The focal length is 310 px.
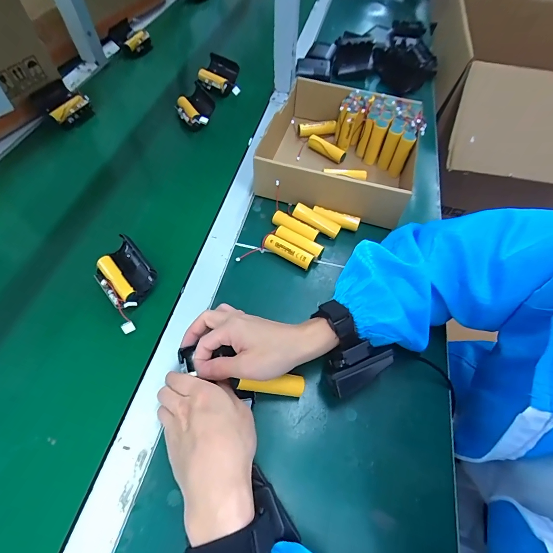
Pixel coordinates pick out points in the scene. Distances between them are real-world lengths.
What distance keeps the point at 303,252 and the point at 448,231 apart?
0.570 ft

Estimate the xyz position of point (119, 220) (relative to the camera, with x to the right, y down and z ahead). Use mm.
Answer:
(-464, -166, 912)

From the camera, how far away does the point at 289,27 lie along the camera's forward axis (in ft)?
1.952

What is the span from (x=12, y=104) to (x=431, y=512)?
2.762 feet

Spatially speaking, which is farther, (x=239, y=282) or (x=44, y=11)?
(x=44, y=11)

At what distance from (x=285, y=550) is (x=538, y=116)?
2.391 feet

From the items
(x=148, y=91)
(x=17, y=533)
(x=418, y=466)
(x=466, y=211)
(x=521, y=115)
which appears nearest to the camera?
(x=418, y=466)

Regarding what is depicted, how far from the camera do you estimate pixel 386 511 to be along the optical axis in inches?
11.59

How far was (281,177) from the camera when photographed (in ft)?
1.479

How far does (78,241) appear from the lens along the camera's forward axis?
0.840m

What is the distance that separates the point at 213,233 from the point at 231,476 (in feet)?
1.042

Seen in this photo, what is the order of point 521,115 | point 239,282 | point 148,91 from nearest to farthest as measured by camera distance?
point 239,282, point 521,115, point 148,91

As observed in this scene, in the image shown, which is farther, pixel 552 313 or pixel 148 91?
pixel 148 91

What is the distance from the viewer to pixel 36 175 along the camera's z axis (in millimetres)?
650

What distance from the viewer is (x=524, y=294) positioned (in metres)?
0.271

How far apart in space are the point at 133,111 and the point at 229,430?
102.7 cm

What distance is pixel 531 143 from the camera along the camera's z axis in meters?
0.546

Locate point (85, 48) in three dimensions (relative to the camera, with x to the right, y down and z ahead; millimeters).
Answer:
(-421, -502, 681)

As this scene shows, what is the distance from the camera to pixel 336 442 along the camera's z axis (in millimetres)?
327

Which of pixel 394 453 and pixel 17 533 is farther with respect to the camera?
pixel 17 533

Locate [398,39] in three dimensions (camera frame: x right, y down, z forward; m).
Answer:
(0.286, -0.556, 0.727)

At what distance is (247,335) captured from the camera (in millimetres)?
298

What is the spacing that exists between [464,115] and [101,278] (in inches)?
25.67
